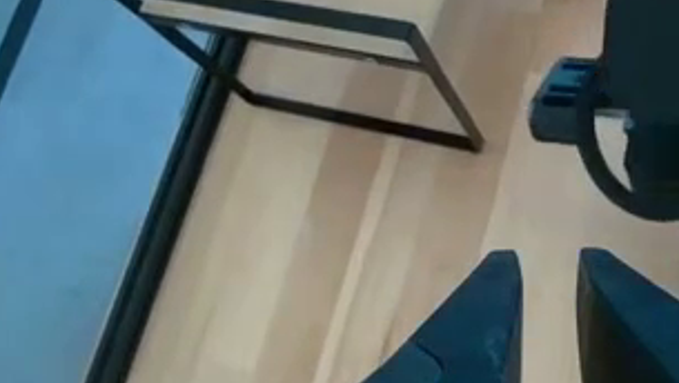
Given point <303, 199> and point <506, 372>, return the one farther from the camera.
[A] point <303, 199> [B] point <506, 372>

A

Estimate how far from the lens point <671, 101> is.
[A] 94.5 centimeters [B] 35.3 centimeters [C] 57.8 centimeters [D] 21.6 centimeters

D

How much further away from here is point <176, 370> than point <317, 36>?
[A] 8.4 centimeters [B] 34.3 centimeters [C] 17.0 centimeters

C

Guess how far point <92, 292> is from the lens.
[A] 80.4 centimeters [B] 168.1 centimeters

B

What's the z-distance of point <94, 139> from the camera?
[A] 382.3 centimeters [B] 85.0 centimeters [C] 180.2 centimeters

C

